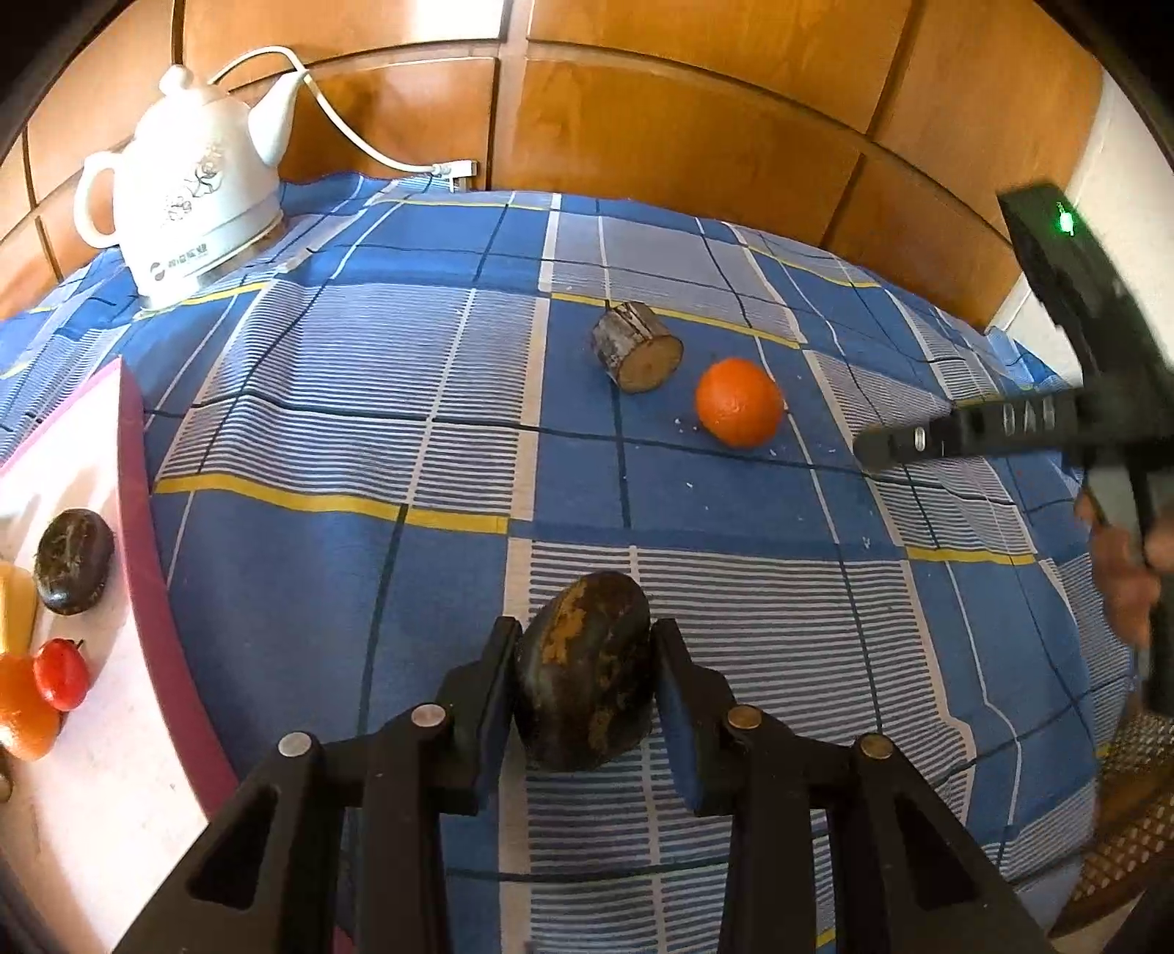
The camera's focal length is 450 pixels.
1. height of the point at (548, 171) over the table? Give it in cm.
2.1
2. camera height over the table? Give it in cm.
12.8
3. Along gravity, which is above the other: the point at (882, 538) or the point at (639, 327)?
point at (639, 327)
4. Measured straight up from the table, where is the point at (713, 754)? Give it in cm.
5.1
